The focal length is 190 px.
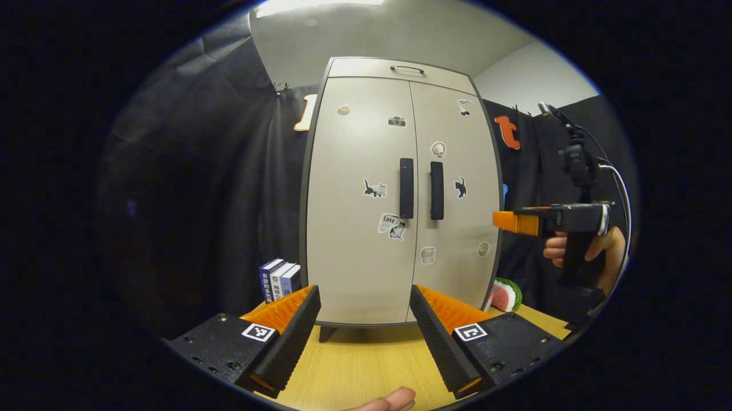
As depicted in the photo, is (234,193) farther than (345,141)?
Yes

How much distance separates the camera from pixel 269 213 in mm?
795

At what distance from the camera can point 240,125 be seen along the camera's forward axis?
1.811ft

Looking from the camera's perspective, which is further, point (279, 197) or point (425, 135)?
point (279, 197)

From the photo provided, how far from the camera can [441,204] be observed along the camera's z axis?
0.35 m

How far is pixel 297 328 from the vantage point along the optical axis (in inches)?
3.23

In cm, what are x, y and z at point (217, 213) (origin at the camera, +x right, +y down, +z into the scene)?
(-52.6, 2.1, 49.8)

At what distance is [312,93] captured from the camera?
809 mm

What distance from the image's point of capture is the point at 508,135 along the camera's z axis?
2.424 feet

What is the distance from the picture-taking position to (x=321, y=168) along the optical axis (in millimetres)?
381

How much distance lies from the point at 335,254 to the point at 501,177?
19.26 inches

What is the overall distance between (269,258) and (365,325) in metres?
0.64

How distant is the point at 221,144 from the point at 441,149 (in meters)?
0.71

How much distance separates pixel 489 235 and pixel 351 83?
599 millimetres

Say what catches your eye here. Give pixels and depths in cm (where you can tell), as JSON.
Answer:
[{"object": "beige double-door shoe cabinet", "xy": [400, 188], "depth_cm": 35.8}, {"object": "watermelon slice", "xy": [506, 294], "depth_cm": 50.3}, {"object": "yellow wooden table", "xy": [366, 365]}, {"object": "small handle", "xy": [408, 69]}]

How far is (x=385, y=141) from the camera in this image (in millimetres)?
390

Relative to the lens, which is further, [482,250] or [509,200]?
[509,200]

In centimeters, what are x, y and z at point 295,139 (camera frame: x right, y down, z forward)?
(-34.2, -39.0, 80.4)
